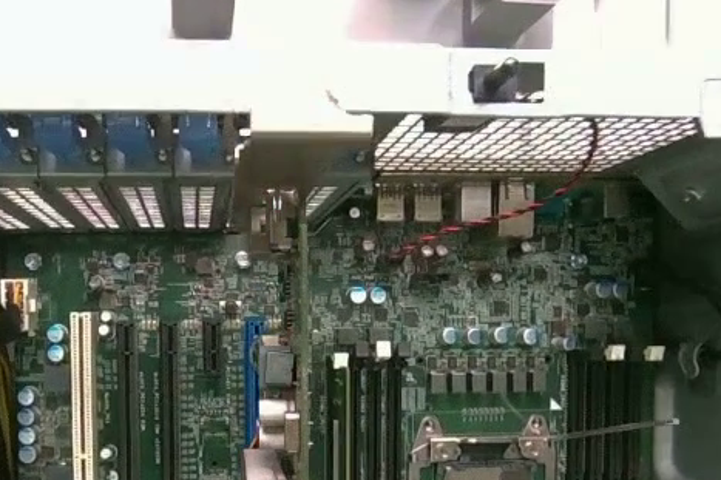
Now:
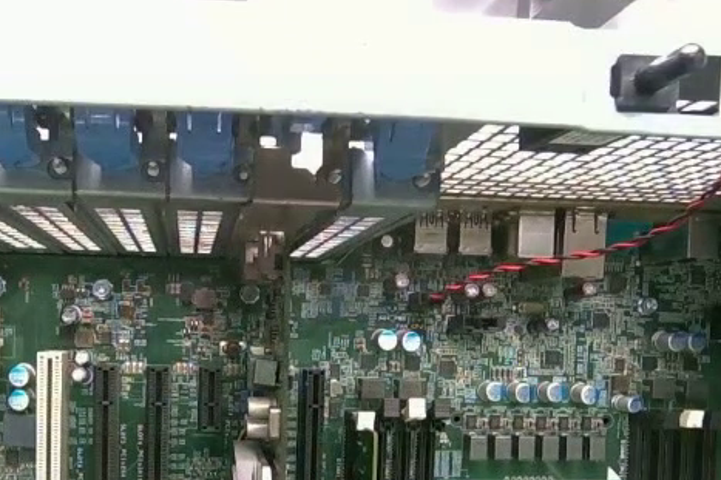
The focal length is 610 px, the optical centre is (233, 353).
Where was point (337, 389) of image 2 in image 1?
[318, 338]
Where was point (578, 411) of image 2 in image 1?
[523, 351]
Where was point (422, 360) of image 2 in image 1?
[389, 312]
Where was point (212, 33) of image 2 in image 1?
[200, 62]
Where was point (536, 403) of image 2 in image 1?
[487, 345]
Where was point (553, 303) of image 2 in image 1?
[499, 261]
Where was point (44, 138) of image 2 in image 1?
[83, 135]
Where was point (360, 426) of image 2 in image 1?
[336, 365]
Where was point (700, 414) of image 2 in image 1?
[622, 348]
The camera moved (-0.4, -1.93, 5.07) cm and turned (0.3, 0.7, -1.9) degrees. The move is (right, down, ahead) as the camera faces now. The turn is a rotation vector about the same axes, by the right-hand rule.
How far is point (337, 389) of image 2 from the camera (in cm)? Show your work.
Same point in image 1: (318, 338)
Lens distortion: small
Corrected for the turn = (318, 338) rotated by (-0.3, -0.7, 1.9) degrees = (311, 344)
Disparity in y = 344 − 389 = -45 px
Pixels from centre = 344 − 353 = -9 px
Depth = (focal length × move down − pixels from centre × move ahead) / disparity = (610 × (-1.93) − (-9) × 5.07) / (-45) = (-1177.3 − (-45.63)) / (-45) = -1131.67 / (-45) = 25.1 cm
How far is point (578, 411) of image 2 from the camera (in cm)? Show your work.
Same point in image 1: (523, 351)
Lens distortion: small
Corrected for the turn = (523, 351) rotated by (-0.3, -0.7, 1.9) degrees = (514, 364)
Disparity in x = 514 − 578 = -64 px
Pixels from centre = 514 − 233 = 281 px
Depth = (focal length × move right − pixels from centre × move ahead) / disparity = (610 × (-0.4) − 281 × 5.07) / (-64) = (-244 − 1424.67) / (-64) = -1668.67 / (-64) = 26.1 cm
